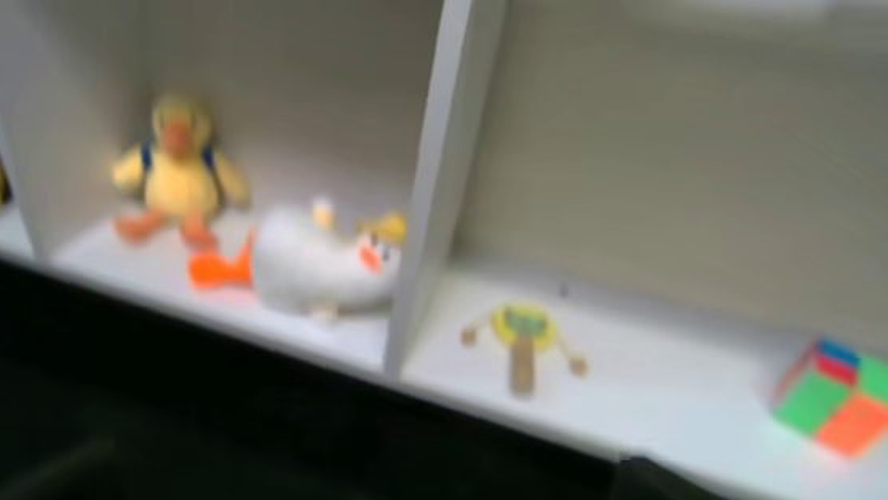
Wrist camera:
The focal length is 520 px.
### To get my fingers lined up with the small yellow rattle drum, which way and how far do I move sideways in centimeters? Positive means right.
+11.8

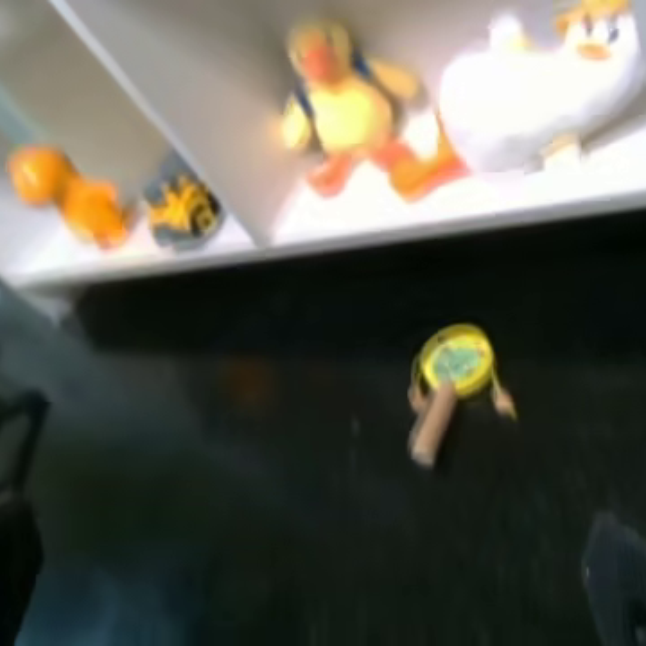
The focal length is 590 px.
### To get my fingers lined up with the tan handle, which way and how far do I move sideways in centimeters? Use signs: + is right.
+6.8

